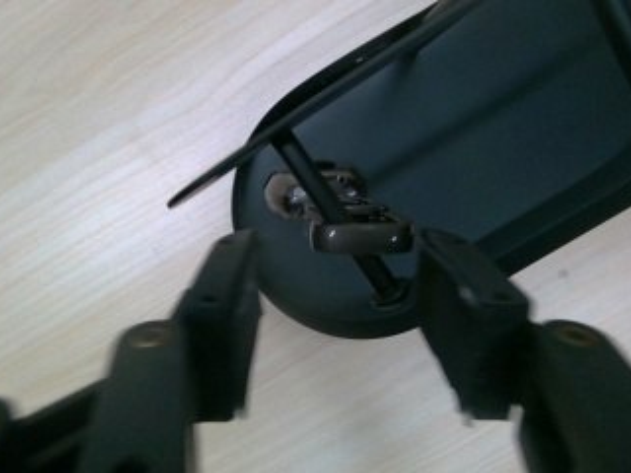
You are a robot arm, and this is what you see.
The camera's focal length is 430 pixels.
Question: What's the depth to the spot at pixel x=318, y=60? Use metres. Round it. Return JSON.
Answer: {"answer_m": 0.25}

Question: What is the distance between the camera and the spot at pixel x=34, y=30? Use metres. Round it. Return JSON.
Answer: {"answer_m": 0.24}

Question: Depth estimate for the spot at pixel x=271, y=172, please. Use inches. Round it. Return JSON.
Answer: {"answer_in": 10}

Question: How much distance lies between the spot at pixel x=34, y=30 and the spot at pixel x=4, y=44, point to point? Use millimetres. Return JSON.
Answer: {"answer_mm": 19}

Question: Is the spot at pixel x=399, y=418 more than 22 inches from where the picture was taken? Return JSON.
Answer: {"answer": false}

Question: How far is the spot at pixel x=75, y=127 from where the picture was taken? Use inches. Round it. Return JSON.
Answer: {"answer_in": 10}

